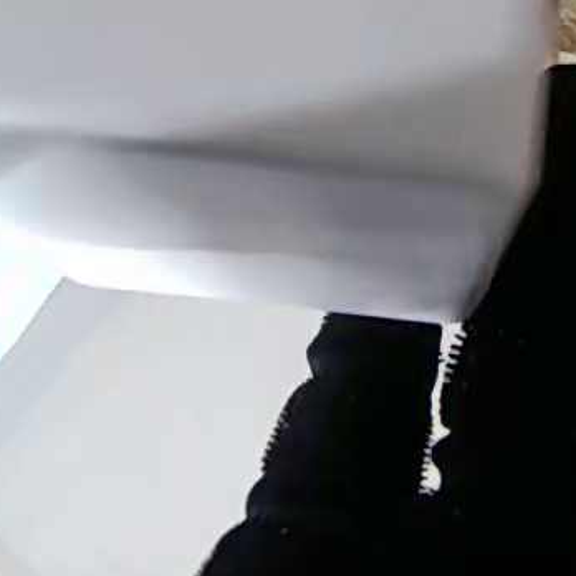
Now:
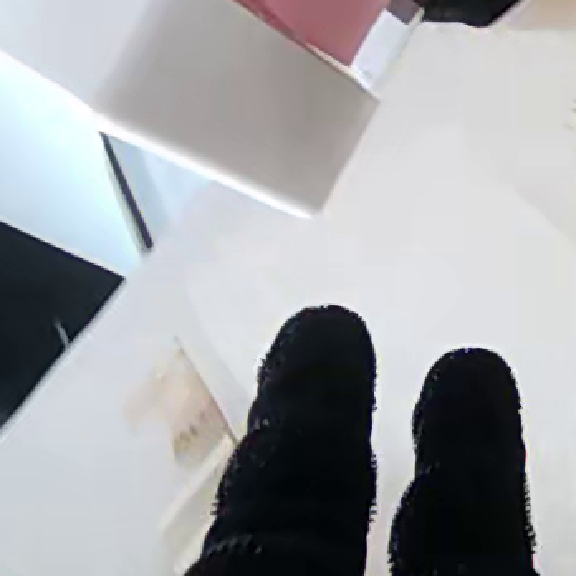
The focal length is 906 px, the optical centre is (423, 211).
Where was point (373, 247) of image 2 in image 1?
[219, 404]
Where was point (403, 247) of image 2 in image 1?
[254, 399]
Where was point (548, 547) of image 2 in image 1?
out of view
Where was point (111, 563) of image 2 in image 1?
out of view
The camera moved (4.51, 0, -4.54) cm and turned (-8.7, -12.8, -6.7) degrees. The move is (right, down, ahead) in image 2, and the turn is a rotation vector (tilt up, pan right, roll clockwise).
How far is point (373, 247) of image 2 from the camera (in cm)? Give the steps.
Match in image 1: (219, 404)
Lens distortion: small
Corrected for the turn = (219, 404) rotated by (8.7, 12.8, 6.7) degrees = (414, 248)
Parallax in x = 414 - 373 = 41 px
Pixels from centre = 414 - 423 = -9 px
Depth = (focal length * move right - pixels from centre * move ahead) / parallax = (906 * 4.51 - (-9) * (-4.54)) / 41 = (4086.06 - 40.86) / 41 = 4045.2 / 41 = 98.7 cm
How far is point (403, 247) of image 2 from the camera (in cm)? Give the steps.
Match in image 1: (254, 399)
Lens distortion: small
Corrected for the turn = (254, 399) rotated by (8.7, 12.8, 6.7) degrees = (447, 248)
Parallax in x = 447 - 403 = 44 px
Pixels from centre = 447 - 423 = 24 px
Depth = (focal length * move right - pixels from centre * move ahead) / parallax = (906 * 4.51 - 24 * (-4.54)) / 44 = (4086.06 - (-108.96)) / 44 = 4195.02 / 44 = 95.3 cm
